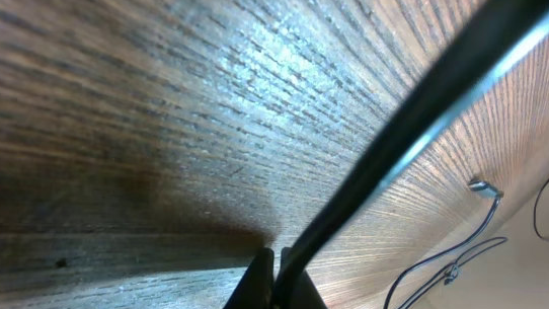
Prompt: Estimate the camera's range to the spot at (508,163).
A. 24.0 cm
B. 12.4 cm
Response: A. 24.0 cm

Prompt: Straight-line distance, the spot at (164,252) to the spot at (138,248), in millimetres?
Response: 7 mm

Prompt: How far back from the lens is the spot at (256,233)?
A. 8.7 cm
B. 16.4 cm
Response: A. 8.7 cm

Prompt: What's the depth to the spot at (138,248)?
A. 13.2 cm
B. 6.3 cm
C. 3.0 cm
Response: B. 6.3 cm

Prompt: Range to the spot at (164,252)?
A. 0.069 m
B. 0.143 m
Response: A. 0.069 m

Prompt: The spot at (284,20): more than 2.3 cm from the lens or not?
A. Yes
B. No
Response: A. Yes

